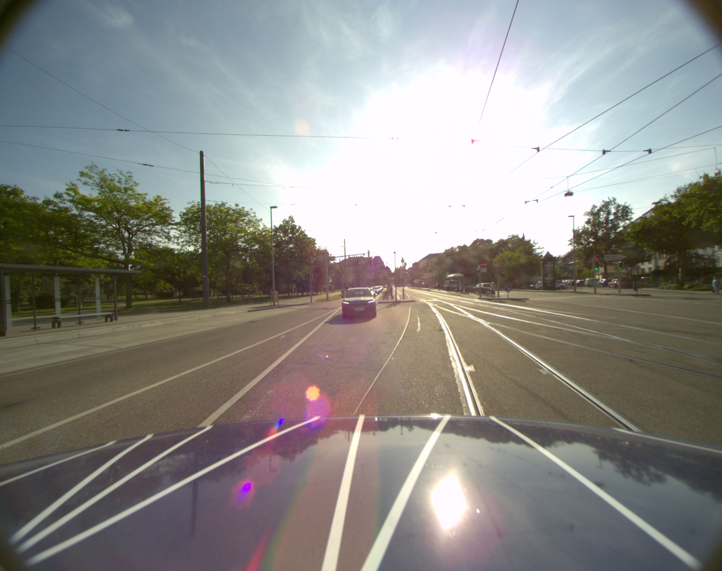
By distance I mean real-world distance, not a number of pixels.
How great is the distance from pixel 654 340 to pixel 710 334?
1872 millimetres

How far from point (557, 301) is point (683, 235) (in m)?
24.3

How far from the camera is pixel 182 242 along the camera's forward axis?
28.9 m

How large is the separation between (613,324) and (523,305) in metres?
7.20

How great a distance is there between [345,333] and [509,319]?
6752 mm

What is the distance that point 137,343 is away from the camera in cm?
867

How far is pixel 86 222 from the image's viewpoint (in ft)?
65.5

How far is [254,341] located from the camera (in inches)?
335

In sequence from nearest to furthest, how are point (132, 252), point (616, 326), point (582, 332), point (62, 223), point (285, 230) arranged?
point (582, 332) < point (616, 326) < point (62, 223) < point (132, 252) < point (285, 230)

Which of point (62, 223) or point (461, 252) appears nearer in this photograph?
point (62, 223)

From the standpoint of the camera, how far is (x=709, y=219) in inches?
868

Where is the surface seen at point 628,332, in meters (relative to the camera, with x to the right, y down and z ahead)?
(7.70, 1.27, 7.35)

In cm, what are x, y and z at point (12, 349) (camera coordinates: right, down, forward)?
(-1031, 180, 746)

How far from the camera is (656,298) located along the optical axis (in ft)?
53.7

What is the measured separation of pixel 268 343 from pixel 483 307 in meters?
12.6

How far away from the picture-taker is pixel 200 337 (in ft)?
32.0

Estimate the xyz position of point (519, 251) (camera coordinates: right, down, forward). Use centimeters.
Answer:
(3312, -781, 5352)

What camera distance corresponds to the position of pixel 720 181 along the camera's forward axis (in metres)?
18.6

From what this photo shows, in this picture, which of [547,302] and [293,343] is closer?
[293,343]

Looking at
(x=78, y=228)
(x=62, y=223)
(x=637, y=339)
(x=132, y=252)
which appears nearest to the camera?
(x=637, y=339)

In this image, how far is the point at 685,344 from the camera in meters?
5.94

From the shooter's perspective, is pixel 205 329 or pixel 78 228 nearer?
pixel 205 329

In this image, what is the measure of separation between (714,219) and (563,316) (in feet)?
82.5
